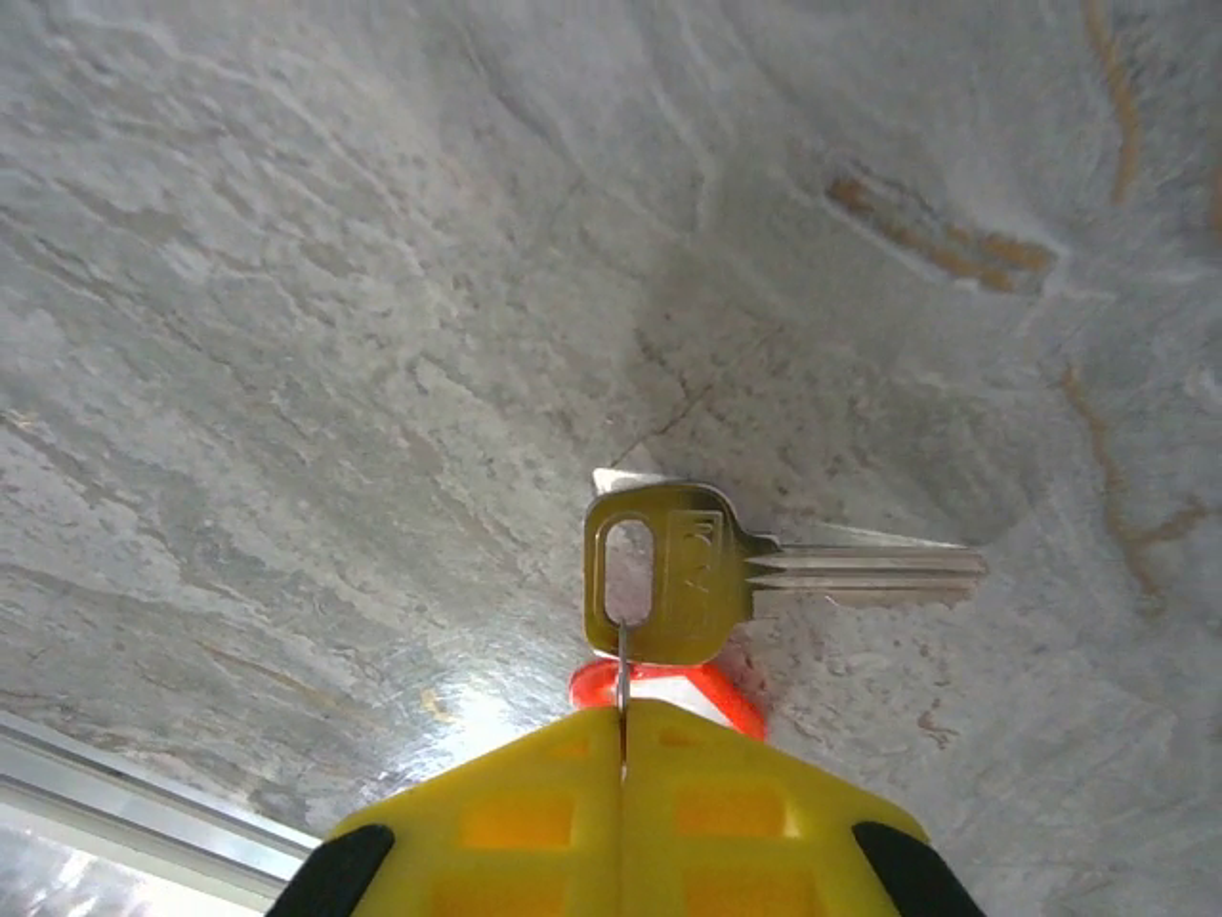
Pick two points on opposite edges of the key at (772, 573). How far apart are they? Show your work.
Actual size: about 5.4 cm
Opposite edges: (585, 573), (984, 573)
Size in the image = 984 - 585 = 399 px
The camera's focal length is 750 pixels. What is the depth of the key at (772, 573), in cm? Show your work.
Distance = focal length * actual size / size in the image = 750 * 5.4 / 399 = 10.2 cm
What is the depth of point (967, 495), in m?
0.092
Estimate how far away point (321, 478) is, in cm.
10.1
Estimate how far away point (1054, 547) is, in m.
0.096
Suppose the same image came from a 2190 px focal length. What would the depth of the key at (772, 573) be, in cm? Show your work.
Distance = focal length * actual size / size in the image = 2190 * 5.4 / 399 = 29.6 cm
